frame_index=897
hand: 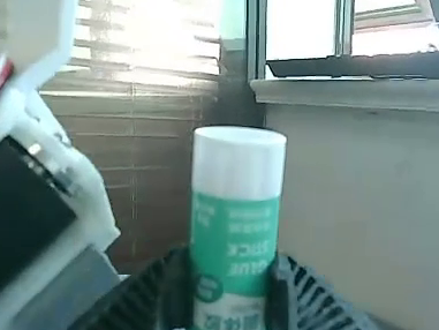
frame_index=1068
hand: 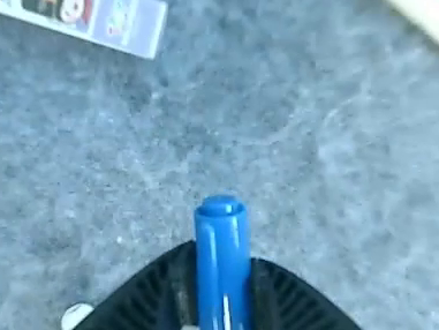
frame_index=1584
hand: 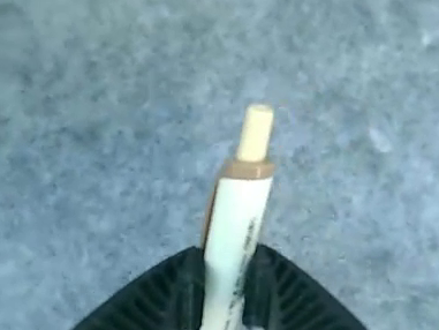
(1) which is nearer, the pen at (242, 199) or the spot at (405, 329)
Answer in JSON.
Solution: {"answer": "pen at (242, 199)"}
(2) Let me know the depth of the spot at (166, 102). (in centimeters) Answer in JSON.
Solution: {"answer_cm": 14.2}
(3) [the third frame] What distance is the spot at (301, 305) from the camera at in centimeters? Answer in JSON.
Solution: {"answer_cm": 10.5}
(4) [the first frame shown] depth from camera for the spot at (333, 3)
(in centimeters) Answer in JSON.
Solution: {"answer_cm": 81.9}
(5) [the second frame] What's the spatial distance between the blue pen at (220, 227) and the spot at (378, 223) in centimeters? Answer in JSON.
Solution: {"answer_cm": 7.9}
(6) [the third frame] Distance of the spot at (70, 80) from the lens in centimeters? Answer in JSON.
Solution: {"answer_cm": 14.4}
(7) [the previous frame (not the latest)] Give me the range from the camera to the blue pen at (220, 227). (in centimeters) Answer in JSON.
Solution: {"answer_cm": 11.6}
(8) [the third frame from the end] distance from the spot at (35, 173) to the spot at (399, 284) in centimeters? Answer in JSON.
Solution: {"answer_cm": 51.4}
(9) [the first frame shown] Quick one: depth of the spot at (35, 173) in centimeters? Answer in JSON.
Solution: {"answer_cm": 11.1}
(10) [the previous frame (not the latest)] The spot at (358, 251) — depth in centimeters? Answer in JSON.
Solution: {"answer_cm": 17.5}
